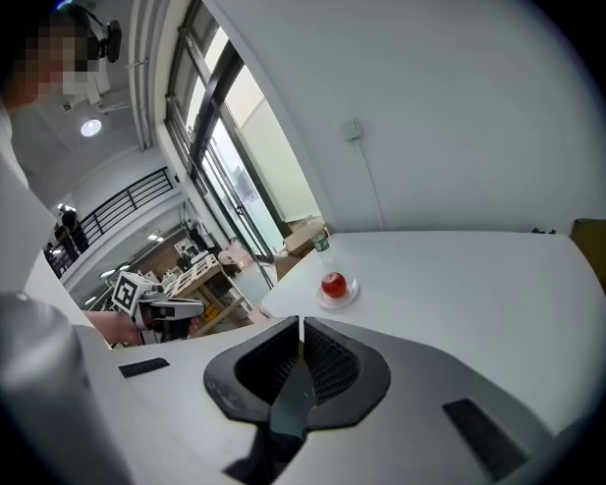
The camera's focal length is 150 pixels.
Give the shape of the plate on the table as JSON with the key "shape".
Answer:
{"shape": "round"}
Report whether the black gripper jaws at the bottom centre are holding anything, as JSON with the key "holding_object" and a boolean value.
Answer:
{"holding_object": false}
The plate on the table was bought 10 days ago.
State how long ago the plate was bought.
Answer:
10 days ago
Could you estimate how far the surface at (x=351, y=154) is from the camera? I need it in cm. A rough figure will do.
Answer:
62
For the apple near (x=333, y=284) and the surface at (x=384, y=312), whose distance to the camera is larger?
Answer:
apple near (x=333, y=284)
From where the camera stands, is the surface at (x=185, y=193) or the surface at (x=375, y=143) closer?
Answer:
surface at (x=375, y=143)
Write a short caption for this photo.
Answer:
Gripper facing an apple on a white table
